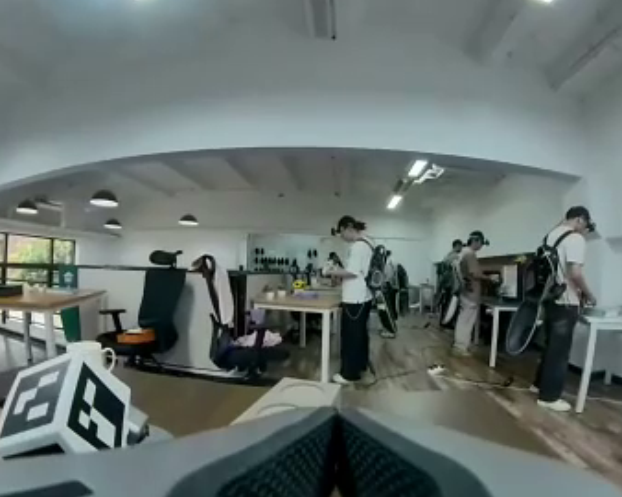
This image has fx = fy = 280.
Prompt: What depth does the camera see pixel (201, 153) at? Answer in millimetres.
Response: 2644 millimetres from the camera.

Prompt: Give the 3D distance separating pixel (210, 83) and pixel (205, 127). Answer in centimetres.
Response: Approximately 49.8 centimetres.

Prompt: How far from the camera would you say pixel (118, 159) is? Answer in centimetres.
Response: Somewhere near 270.0 centimetres.

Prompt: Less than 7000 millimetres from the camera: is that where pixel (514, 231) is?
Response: yes

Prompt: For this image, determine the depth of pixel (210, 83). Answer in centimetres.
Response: Depth: 258.3 centimetres.

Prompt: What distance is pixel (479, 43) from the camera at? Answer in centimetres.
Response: Maybe 217.8 centimetres.

